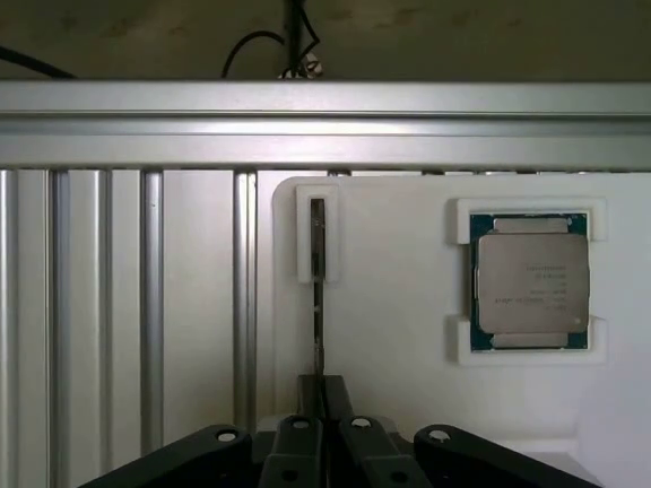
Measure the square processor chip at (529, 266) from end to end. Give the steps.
Physical size: about 5.1 cm
Opposite edges: (529, 215), (531, 348)
Apparent size = sqrt((531 - 529)^2 + (348 - 215)^2) = 133 px
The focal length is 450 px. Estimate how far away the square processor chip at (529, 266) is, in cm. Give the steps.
Depth = focal length * physical size / apparent size = 450 * 5.1 / 133 = 17.3 cm
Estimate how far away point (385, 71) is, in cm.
105.9
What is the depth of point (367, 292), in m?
0.181
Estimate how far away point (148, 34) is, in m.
1.061
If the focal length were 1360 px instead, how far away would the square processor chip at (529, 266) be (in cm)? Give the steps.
Depth = focal length * physical size / apparent size = 1360 * 5.1 / 133 = 52.2 cm
